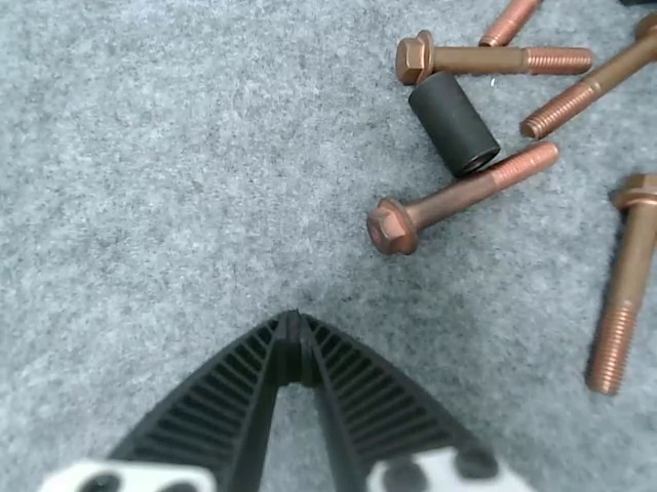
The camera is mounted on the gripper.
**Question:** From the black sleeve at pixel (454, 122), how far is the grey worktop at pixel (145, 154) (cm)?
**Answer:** ~11.1 cm

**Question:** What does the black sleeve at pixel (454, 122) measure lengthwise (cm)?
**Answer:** ~3.6 cm

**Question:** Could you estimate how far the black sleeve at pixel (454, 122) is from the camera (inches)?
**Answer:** ~6.3 in

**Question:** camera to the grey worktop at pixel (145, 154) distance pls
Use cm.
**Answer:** ~16.9 cm

